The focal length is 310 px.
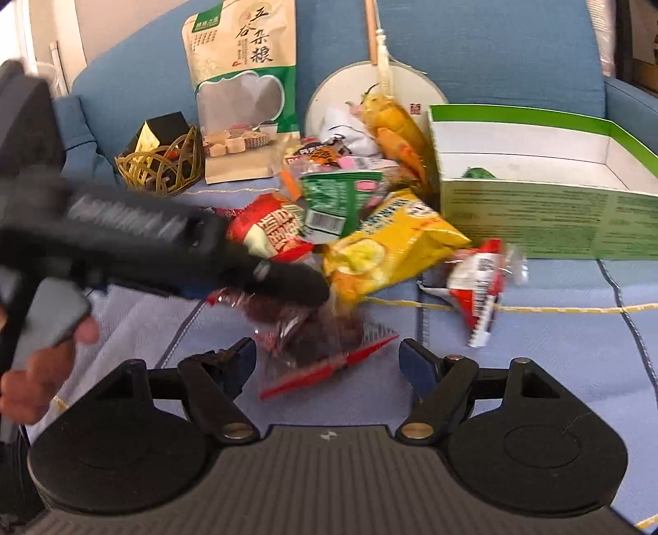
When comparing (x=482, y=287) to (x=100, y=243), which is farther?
(x=482, y=287)

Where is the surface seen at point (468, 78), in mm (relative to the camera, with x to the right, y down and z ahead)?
(172, -243, 307)

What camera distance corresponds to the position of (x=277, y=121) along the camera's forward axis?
0.360 m

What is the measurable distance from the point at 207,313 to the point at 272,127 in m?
0.261

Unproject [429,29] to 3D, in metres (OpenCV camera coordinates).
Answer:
(0.124, -0.308, 0.289)

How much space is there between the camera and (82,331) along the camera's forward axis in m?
0.096

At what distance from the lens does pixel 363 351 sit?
0.148 m

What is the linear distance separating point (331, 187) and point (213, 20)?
1.230 feet

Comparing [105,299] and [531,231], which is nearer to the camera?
[531,231]

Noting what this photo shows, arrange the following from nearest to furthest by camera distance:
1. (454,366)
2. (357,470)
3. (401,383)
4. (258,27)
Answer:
(357,470), (454,366), (401,383), (258,27)

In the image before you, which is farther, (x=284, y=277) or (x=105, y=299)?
(x=105, y=299)

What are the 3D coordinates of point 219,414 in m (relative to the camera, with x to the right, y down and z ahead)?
(-0.026, 0.033, 0.062)

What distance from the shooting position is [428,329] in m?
0.181

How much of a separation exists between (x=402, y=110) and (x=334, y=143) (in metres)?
0.085

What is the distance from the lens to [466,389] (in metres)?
0.074

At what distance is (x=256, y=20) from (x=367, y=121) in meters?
0.213

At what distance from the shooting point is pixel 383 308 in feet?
0.657

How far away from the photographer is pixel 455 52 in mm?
295

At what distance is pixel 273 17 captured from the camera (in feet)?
0.960

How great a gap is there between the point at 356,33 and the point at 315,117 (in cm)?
13.5

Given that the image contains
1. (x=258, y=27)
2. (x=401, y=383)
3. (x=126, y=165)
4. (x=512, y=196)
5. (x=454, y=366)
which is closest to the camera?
(x=454, y=366)

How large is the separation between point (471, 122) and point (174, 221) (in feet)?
1.227

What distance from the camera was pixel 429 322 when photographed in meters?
0.185
